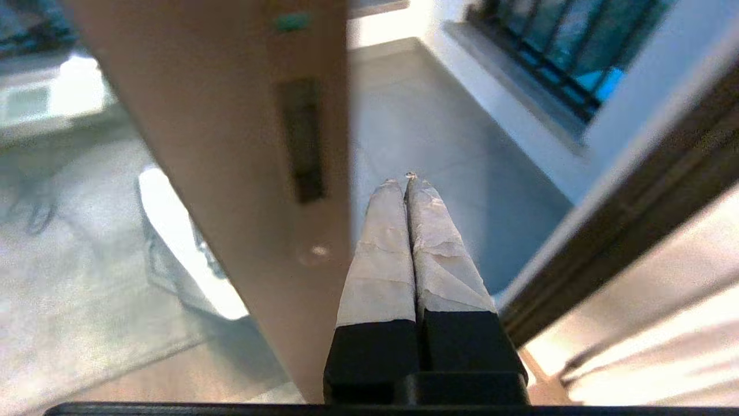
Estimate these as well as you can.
[request] Say which is more distant from the camera: point (49,63) or point (721,283). Answer in JSON.
[reply] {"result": "point (49,63)"}
[request] Now determine: point (575,393) or point (619,334), which is farther from the camera? Answer in JSON.
[reply] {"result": "point (575,393)"}
[request] If I'm looking through this camera, how far away is point (141,203)? I need it in cm. Answer in JSON.
[reply] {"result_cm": 139.3}
[request] closer one? point (56,344) / point (683,283)
Answer in JSON.
[reply] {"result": "point (683,283)"}
[request] How far is point (575,393) to point (56,344)? I need it in cm. Answer in JSON.
[reply] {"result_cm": 151.5}
[request] Tell me the distance between point (49,63) and point (141,203). I need it in cm. Answer in JSON.
[reply] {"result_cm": 64.2}
